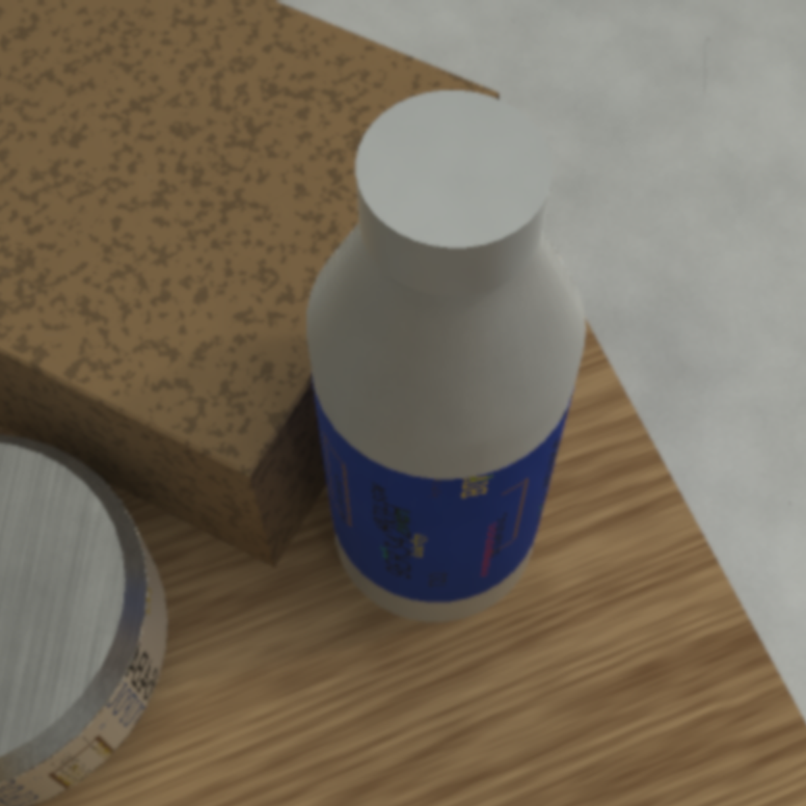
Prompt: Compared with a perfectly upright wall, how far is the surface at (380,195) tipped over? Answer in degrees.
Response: 90°

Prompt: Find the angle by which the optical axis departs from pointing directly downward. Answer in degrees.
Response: 28°

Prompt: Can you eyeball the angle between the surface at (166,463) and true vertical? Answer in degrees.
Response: 0°

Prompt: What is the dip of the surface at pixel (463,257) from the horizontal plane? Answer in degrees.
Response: 89°

